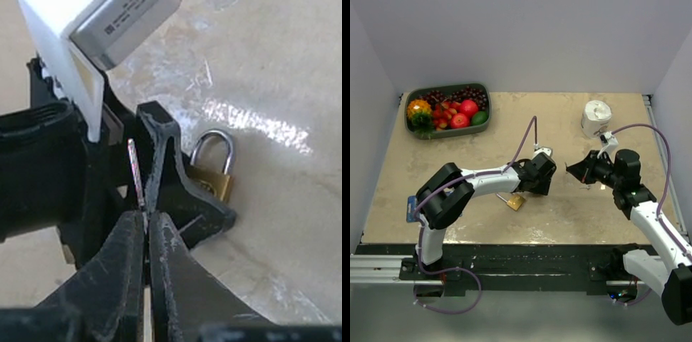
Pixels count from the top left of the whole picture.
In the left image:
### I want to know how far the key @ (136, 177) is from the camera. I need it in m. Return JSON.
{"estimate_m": 0.226}

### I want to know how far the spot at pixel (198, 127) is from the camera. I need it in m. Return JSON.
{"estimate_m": 0.348}

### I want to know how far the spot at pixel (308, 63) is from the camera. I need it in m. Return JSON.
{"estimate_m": 0.313}

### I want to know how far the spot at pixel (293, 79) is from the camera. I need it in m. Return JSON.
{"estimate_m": 0.316}

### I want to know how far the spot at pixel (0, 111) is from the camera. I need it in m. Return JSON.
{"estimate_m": 0.475}

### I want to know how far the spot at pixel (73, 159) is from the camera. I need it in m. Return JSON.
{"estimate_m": 0.226}

